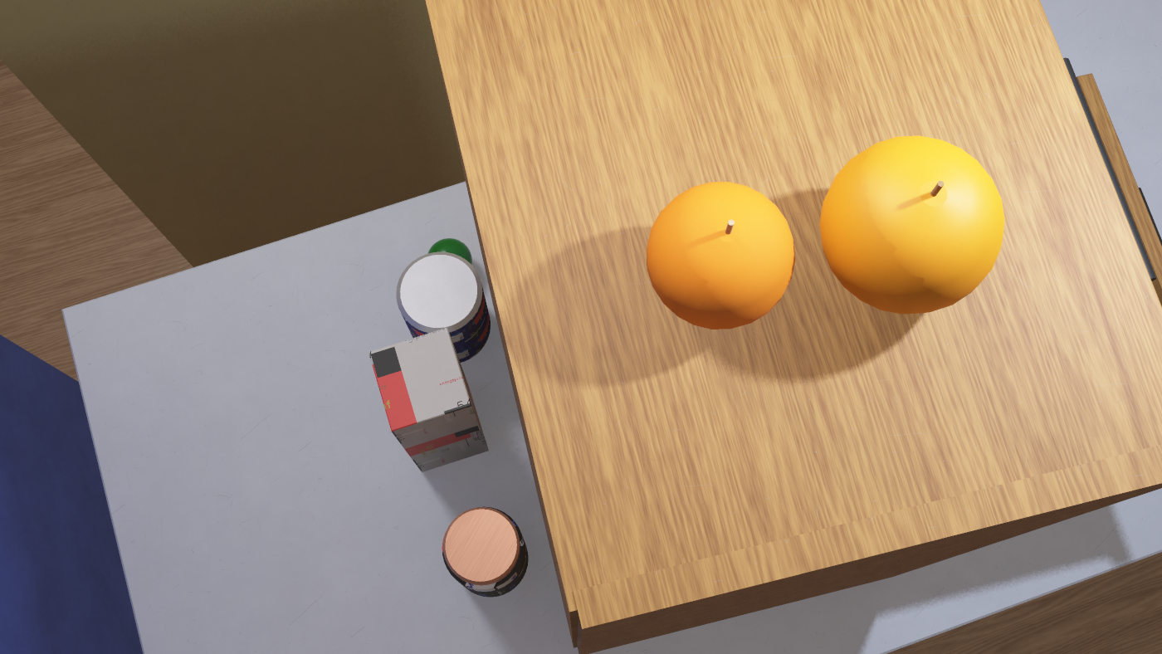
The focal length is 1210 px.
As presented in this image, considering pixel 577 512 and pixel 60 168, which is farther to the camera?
pixel 60 168

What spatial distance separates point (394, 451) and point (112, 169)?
0.67 meters

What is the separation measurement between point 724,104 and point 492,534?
0.50 metres

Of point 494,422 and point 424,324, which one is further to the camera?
point 494,422

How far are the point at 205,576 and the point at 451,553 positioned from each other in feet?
0.85

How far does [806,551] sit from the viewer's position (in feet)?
1.68

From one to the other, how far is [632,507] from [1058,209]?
0.791ft

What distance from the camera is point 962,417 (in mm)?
528

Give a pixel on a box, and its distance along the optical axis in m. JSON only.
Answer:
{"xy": [428, 400], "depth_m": 0.923}

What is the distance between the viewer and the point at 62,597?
1112 mm

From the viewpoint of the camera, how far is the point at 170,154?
60.41 inches

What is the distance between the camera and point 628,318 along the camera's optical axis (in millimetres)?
541

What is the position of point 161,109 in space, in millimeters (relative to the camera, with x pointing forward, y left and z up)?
(1432, 499, 258)

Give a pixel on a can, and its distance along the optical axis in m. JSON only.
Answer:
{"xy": [445, 301], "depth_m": 1.027}

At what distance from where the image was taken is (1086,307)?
543mm

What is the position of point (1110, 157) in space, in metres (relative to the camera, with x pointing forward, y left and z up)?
(0.886, -0.390, 0.125)

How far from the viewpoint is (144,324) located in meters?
1.14

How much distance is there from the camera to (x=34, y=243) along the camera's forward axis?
1.94 meters

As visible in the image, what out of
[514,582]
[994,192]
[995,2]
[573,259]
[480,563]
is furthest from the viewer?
[514,582]
